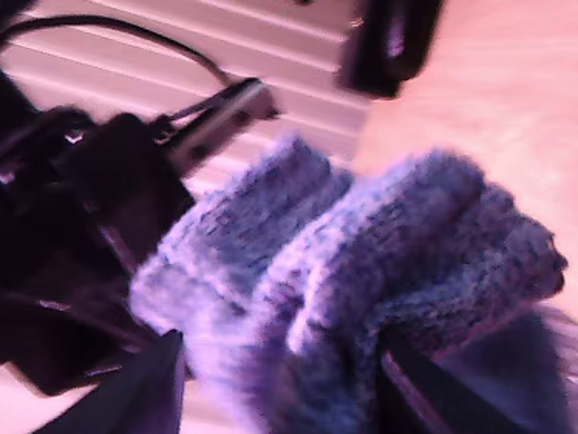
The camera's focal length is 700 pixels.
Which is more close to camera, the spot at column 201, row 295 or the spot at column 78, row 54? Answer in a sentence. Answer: Of the spot at column 201, row 295 and the spot at column 78, row 54, the shallower in depth is the spot at column 201, row 295.
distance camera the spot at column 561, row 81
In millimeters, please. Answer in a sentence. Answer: The spot at column 561, row 81 sits 506 millimetres from the camera.
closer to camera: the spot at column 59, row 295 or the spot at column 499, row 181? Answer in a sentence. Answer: The spot at column 59, row 295 and the spot at column 499, row 181 differ in depth, and the closer of them is the spot at column 59, row 295.
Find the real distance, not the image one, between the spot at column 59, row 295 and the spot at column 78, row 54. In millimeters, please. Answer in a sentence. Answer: Measured point to point, the spot at column 59, row 295 and the spot at column 78, row 54 are 790 millimetres apart.
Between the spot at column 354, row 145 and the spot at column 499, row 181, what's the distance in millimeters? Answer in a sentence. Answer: The real-world distance between the spot at column 354, row 145 and the spot at column 499, row 181 is approximately 478 millimetres.
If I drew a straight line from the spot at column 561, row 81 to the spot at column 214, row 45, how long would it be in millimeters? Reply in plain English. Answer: Straight-line distance, the spot at column 561, row 81 to the spot at column 214, row 45: 572 millimetres.
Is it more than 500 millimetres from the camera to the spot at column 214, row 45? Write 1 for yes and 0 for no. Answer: 1
